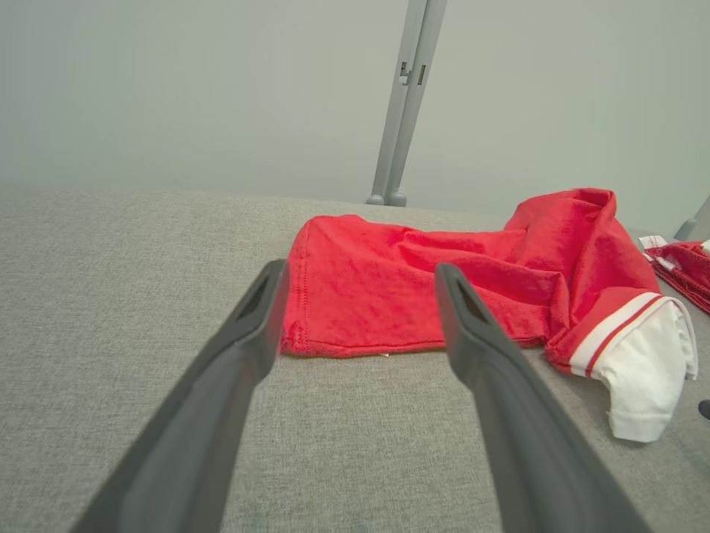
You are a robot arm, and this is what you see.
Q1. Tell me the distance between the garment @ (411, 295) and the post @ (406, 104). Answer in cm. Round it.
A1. about 53 centimeters

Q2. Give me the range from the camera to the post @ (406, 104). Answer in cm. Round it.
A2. about 67 centimeters

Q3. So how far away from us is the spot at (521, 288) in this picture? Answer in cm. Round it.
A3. about 27 centimeters

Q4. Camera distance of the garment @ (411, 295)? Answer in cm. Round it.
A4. about 26 centimeters

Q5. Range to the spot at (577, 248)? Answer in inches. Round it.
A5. about 11 inches

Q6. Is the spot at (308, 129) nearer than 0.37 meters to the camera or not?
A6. nope

